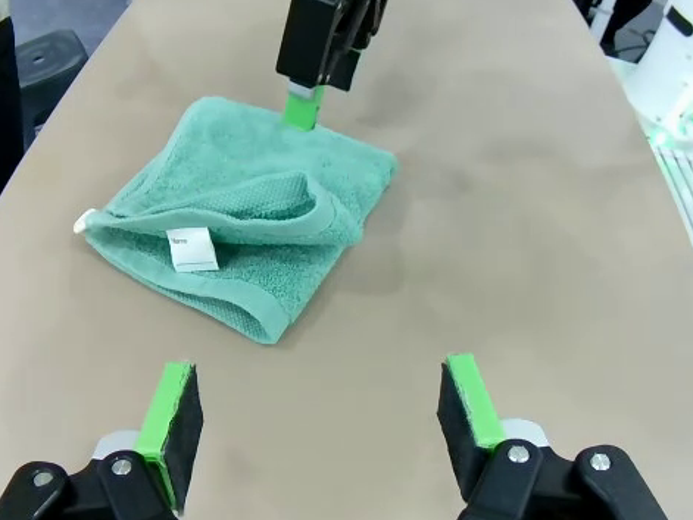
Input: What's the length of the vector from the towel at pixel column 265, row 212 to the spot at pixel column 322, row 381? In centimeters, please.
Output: 12.8 cm
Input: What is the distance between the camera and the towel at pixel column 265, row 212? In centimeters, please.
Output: 37.3 cm
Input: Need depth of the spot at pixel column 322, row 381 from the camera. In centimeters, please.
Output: 31.6 cm
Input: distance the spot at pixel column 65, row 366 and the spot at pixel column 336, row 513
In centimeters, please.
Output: 18.7 cm
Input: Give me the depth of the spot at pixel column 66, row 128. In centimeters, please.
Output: 42.5 cm
